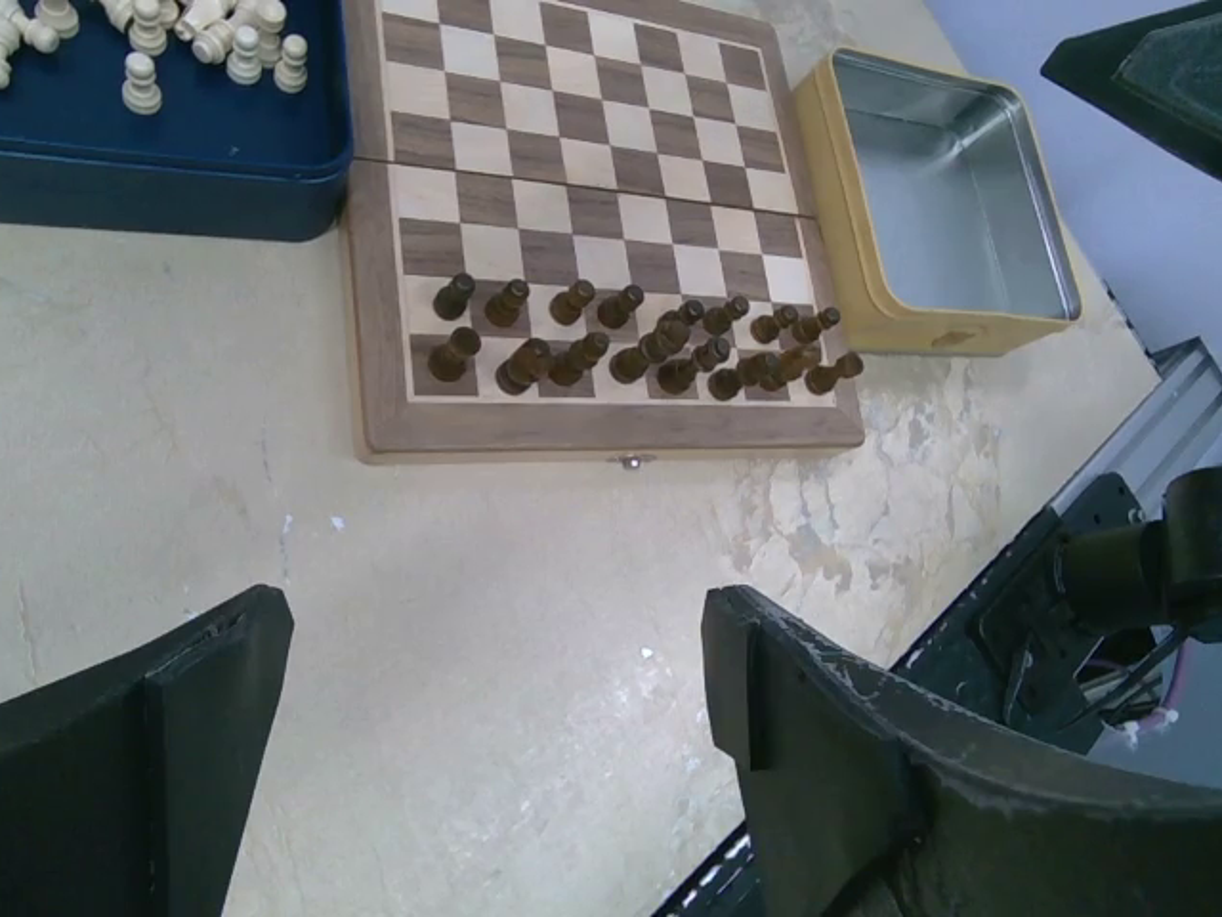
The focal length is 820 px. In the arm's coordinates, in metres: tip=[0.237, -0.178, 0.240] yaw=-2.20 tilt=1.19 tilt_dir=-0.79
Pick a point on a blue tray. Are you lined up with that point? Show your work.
Blue tray: pixel (33, 153)
Spot straight below the gripper: (324, 686)
Gap right in the picture ≈ -0.132 m
Gap up in the picture ≈ 0.185 m
Picture right, in the arm's axes = (cos(yaw), sin(yaw)) = (cos(-2.20), sin(-2.20)) = (-0.589, -0.808)
Picture up, in the arm's axes = (-sin(yaw), cos(yaw)) = (0.808, -0.589)
Move = gap right * picture right + gap up * picture up = -0.132 * (-0.589, -0.808) + 0.185 * (0.808, -0.589) = (0.227, -0.002) m
Target = tip + move = (0.237, -0.178) + (0.227, -0.002) = (0.464, -0.180) m
Length of the move = sqrt(0.227^2 + (-0.002)^2) = 0.227 m
Lined up (within 0.02 m)? 0.227 >= 0.02, so no
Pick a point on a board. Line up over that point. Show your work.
Board: pixel (579, 138)
Spot straight below the gripper: (324, 686)
Gap right in the picture ≈ 0.106 m
Gap up in the picture ≈ 0.288 m
Picture right, in the arm's axes = (cos(yaw), sin(yaw)) = (cos(-2.20), sin(-2.20)) = (-0.589, -0.808)
Picture up, in the arm's axes = (-sin(yaw), cos(yaw)) = (0.808, -0.589)
Move = gap right * picture right + gap up * picture up = 0.106 * (-0.589, -0.808) + 0.288 * (0.808, -0.589) = (0.170, -0.255) m
Target = tip + move = (0.237, -0.178) + (0.170, -0.255) = (0.407, -0.433) m
Length of the move = sqrt(0.170^2 + (-0.255)^2) = 0.306 m
Lined up before the move (within 0.02 m)? 0.306 >= 0.02, so no
